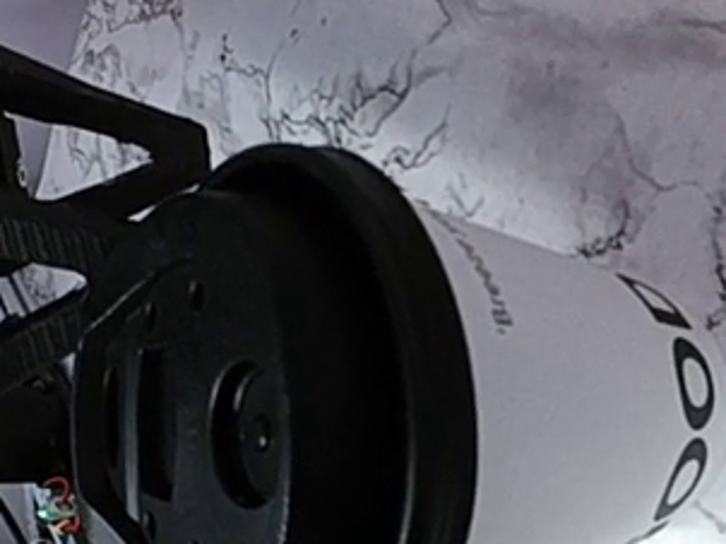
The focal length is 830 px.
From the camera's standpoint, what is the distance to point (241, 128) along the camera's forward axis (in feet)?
1.186

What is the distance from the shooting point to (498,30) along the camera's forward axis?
0.802 ft

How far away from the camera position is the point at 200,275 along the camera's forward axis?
0.383 ft

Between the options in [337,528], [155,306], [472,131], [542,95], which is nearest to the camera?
[337,528]

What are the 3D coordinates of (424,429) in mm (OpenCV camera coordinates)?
(7, 19, 97)

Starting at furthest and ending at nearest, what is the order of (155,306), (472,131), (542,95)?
(472,131), (542,95), (155,306)

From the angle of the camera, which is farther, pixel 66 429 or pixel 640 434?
pixel 66 429

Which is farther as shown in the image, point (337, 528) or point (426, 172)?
point (426, 172)

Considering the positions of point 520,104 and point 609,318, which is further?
point 520,104

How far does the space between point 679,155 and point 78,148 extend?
1.467ft

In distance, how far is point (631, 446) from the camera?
0.130m

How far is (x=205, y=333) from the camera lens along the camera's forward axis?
4.54 inches

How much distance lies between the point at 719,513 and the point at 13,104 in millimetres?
200

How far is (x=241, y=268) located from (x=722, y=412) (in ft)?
0.378

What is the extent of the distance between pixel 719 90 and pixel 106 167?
39.3 cm

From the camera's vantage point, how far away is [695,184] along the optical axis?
18.8 centimetres

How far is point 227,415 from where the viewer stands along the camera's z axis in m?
0.111

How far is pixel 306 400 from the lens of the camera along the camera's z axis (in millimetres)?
98

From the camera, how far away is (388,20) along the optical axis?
288mm

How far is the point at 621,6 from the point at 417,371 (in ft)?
0.502

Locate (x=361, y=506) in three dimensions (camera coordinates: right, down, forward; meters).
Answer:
(0.000, 0.029, 0.099)

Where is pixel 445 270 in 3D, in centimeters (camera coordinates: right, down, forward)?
(1.1, 0.0, 10.9)
